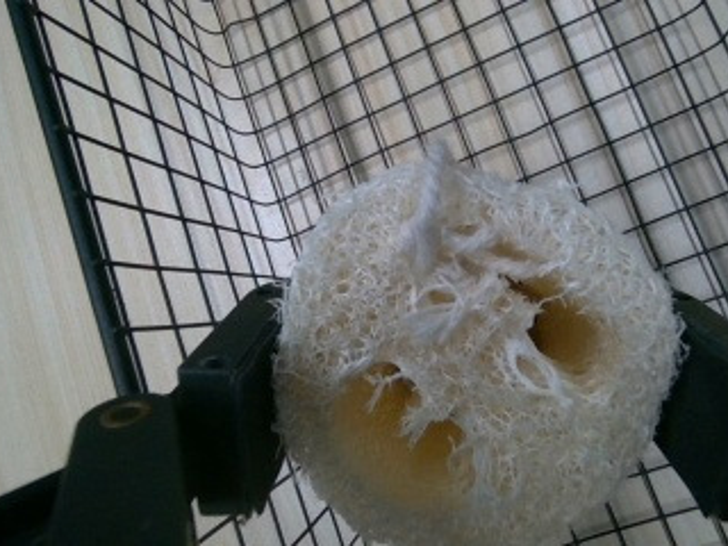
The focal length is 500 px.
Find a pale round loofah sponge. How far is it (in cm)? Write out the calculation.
Pixel: (469, 365)
Endpoints: (283, 308), (658, 413)
Size in pixels = sqrt((658 - 283)^2 + (413 - 308)^2) = 389 px
Real size: about 5.1 cm
Distance = focal length * real size / size in pixels = 500 * 5.1 / 389 = 6.6 cm
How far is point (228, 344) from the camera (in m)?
0.070
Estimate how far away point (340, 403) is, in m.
0.065
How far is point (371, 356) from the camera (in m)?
0.062
